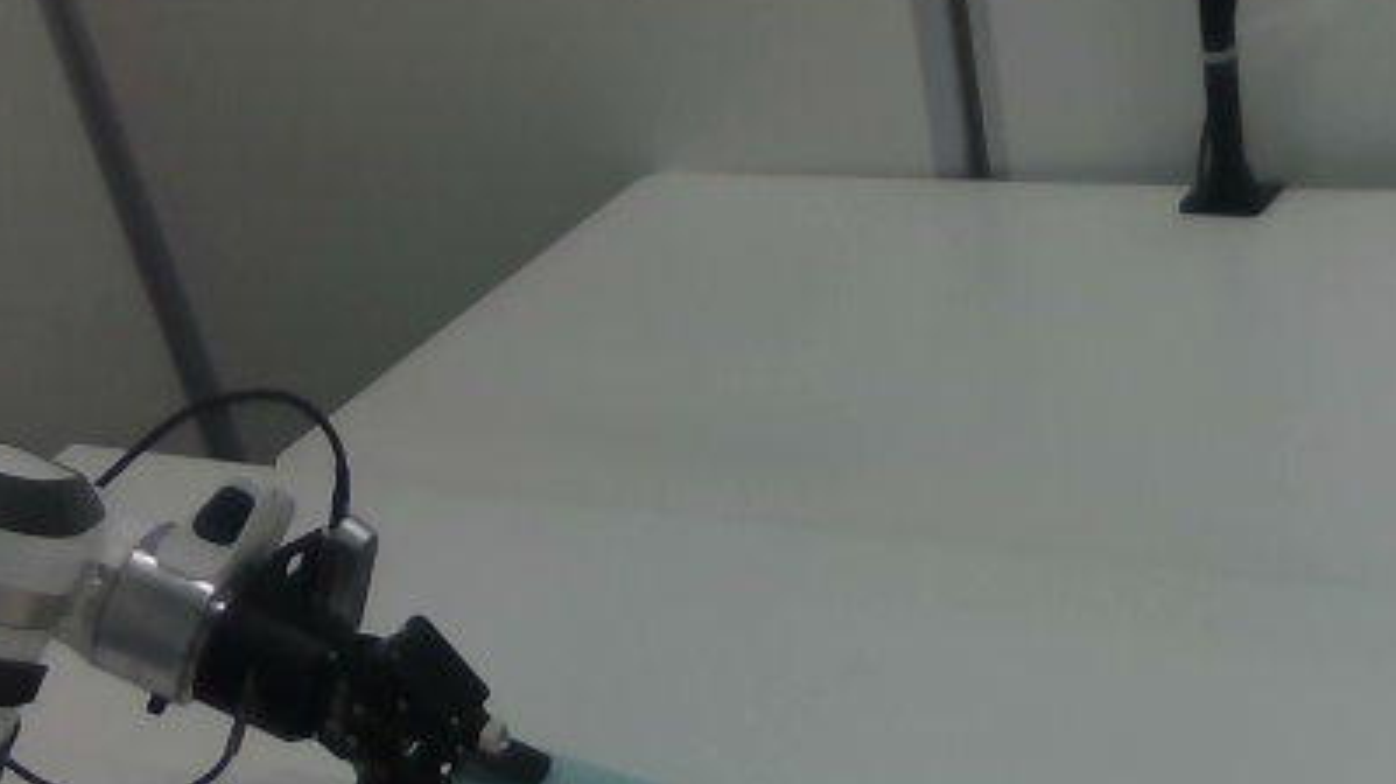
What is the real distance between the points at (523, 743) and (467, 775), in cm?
3.6
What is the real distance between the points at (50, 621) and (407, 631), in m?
0.17
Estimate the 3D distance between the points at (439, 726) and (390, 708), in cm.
2.7
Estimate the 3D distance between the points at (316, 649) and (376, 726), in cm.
5.4
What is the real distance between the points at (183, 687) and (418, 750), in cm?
12.6
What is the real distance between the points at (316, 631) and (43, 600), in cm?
13.7
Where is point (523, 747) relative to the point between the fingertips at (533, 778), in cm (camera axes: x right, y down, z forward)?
-0.4, -1.7, -0.9
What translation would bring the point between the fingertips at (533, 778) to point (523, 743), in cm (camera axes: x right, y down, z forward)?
-0.4, -1.9, -1.0
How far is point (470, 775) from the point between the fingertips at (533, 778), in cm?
3.3
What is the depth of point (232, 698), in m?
1.11
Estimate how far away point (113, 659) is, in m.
1.11
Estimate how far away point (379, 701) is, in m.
1.12
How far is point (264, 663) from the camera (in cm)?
110.7
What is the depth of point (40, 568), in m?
1.03
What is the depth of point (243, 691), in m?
1.11
